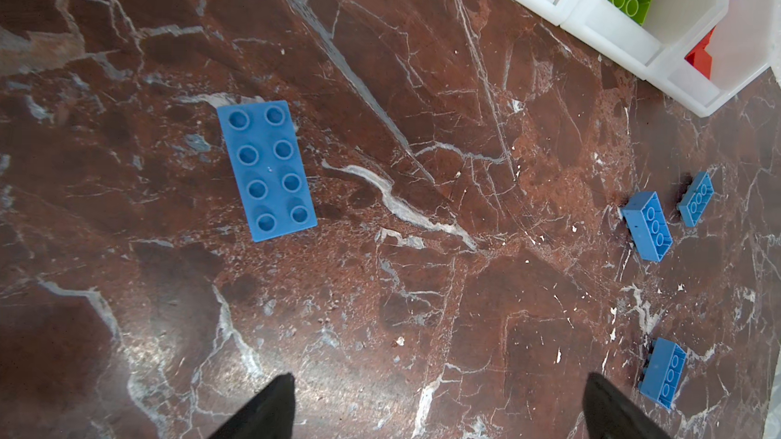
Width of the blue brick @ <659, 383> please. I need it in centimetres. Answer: Close to 4.3 centimetres.
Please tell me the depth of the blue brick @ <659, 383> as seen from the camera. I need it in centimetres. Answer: Roughly 34.5 centimetres.
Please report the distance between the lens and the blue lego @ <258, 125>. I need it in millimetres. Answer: Roughly 157 millimetres from the viewpoint.
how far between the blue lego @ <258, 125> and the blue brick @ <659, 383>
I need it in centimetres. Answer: It comes to 44.0 centimetres.
